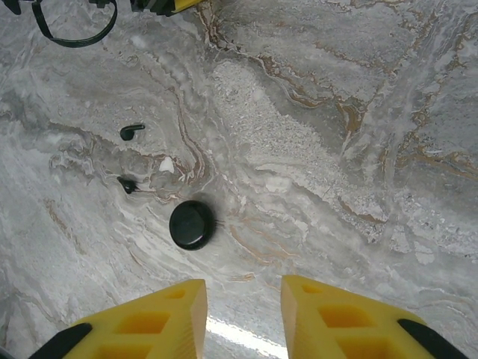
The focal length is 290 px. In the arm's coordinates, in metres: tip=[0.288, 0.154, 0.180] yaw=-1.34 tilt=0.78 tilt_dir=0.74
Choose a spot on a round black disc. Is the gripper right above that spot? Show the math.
Round black disc: pixel (192, 224)
Going straight down, the gripper lands at: (331, 259)
Offset right in the picture ≈ -0.123 m
Offset up in the picture ≈ 0.031 m
Picture right, in the arm's axes = (cos(yaw), sin(yaw)) = (cos(-1.34), sin(-1.34)) = (0.229, -0.973)
Picture up, in the arm's axes = (-sin(yaw), cos(yaw)) = (0.973, 0.229)
Move = offset right * picture right + offset up * picture up = -0.123 * (0.229, -0.973) + 0.031 * (0.973, 0.229) = (0.002, 0.127) m
Target = tip + move = (0.288, 0.154) + (0.002, 0.127) = (0.290, 0.281) m
Distance to move = sqrt(0.002^2 + 0.127^2) = 0.127 m
Lined up (within 0.02 m)? 0.127 >= 0.02, so no
